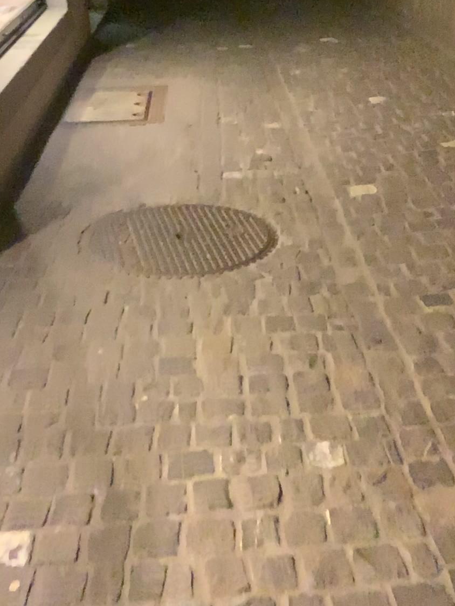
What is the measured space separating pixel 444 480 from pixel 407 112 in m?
2.99

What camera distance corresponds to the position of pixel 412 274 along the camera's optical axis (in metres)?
2.87

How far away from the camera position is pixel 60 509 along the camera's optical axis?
196 centimetres

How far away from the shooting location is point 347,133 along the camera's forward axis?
4.32 m

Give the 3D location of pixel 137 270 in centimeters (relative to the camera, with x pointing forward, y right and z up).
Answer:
(299, -32, 11)

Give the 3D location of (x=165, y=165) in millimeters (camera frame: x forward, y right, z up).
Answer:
(4001, -291, 646)

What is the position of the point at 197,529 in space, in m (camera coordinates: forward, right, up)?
(1.89, -0.06, -0.49)

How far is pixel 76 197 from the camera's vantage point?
3.65 meters

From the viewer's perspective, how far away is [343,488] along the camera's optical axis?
6.47 feet

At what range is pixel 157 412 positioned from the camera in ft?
7.46

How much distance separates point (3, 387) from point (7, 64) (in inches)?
94.5

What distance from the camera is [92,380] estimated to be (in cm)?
242

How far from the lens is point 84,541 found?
1871 millimetres

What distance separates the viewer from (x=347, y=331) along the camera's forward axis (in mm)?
2586

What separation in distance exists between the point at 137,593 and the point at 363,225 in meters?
1.90

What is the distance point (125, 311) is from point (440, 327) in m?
0.98
